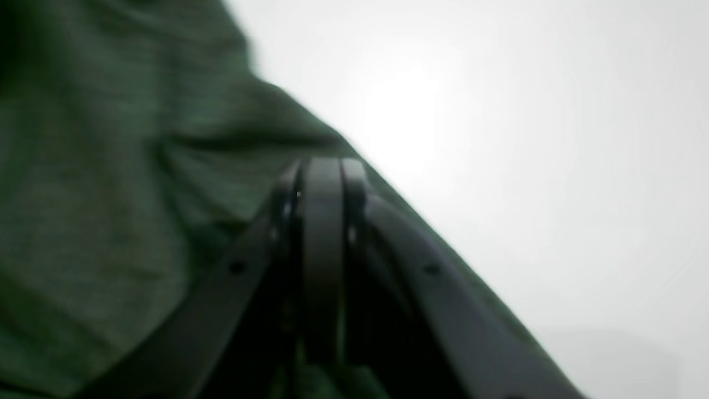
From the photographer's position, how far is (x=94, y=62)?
12.9cm

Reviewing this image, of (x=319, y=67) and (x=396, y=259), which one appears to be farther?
(x=319, y=67)

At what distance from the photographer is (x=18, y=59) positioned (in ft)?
0.428

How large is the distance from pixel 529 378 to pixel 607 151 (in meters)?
0.111

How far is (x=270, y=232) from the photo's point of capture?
0.090 metres

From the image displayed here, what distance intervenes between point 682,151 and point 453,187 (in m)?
0.071

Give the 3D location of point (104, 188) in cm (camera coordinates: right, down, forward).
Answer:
(-7.0, -0.3, 12.7)

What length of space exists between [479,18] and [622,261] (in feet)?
0.286

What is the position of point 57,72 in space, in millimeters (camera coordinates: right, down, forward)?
(-83, -35, 129)

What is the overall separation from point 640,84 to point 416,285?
0.382 ft

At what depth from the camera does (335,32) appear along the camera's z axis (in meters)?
0.147

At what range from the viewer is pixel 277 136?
5.21 inches

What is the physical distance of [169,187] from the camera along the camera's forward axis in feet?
0.425

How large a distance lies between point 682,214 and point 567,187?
0.037m

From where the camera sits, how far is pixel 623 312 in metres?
0.150

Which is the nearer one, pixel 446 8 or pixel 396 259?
pixel 396 259

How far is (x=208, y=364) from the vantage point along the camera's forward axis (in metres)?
0.061

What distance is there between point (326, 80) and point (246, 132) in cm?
3.1

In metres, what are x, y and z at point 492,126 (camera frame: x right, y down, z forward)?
(0.042, -0.022, 0.148)

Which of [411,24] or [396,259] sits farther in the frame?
[411,24]

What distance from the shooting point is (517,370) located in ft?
0.204
